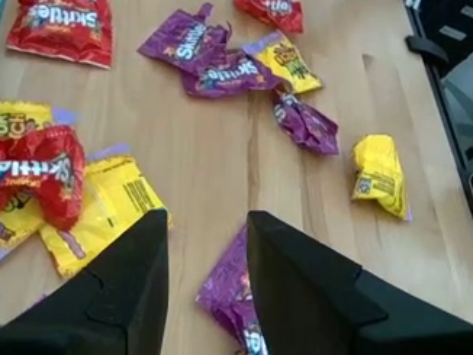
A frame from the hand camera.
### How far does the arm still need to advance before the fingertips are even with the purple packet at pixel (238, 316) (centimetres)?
Approx. 14.0 cm.

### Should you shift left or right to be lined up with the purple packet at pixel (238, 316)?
Should be right.

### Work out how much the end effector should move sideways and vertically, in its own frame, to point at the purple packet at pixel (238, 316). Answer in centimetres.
It's 3.0 cm to the right and 13.9 cm down.

